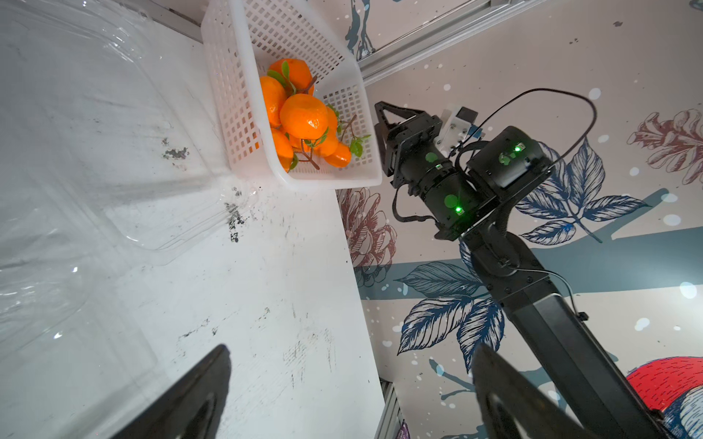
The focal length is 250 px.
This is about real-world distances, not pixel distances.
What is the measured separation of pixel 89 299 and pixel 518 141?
1.332 feet

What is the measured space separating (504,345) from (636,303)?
0.714 feet

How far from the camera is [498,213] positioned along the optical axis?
0.270 metres

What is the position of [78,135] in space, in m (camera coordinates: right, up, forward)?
(-0.221, 0.060, 0.200)

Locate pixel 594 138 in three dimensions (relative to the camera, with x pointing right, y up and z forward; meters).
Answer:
(0.401, 0.117, 0.403)

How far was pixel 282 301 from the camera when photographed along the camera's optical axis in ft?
1.192

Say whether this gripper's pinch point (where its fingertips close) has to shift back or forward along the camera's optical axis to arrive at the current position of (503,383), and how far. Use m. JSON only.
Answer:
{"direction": "back", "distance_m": 0.019}

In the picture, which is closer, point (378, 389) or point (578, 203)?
point (578, 203)

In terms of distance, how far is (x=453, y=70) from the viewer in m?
0.494

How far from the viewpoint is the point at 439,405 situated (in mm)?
608

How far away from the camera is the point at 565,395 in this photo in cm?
24.6

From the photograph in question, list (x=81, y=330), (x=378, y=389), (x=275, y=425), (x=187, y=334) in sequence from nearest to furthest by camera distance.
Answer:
1. (x=81, y=330)
2. (x=187, y=334)
3. (x=275, y=425)
4. (x=378, y=389)

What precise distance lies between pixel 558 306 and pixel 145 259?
39.7 centimetres

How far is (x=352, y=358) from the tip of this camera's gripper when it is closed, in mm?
468

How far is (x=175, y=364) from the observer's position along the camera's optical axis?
0.230 m

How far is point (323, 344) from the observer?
430 millimetres

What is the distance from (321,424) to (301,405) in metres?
0.064

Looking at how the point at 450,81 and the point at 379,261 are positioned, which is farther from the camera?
the point at 379,261

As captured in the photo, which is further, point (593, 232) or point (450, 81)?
point (450, 81)

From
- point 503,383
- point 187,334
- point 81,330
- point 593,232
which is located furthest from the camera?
point 593,232

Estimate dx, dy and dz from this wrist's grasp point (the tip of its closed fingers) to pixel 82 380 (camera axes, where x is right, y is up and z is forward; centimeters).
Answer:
(-19.4, -6.2, 8.3)

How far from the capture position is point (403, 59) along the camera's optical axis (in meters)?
0.527

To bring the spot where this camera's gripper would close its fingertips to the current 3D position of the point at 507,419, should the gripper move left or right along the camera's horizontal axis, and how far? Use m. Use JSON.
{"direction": "right", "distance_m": 0.051}

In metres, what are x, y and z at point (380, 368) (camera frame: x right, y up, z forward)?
(0.082, -0.394, 0.672)

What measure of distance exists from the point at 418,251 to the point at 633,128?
39.5 cm

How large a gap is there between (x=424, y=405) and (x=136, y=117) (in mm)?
780

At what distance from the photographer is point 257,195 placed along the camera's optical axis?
0.359 meters
